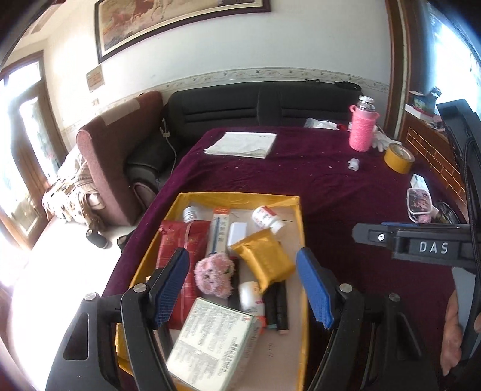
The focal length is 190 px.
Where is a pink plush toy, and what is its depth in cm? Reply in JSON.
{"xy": [214, 274], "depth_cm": 20.9}
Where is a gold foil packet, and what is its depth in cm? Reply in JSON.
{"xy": [265, 260], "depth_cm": 21.5}
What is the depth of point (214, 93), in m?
1.306
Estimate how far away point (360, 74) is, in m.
1.121
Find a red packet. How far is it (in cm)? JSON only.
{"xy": [177, 241], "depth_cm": 24.7}
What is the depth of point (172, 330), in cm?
18.4
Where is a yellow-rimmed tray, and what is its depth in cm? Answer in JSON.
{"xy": [240, 196], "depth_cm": 32.6}
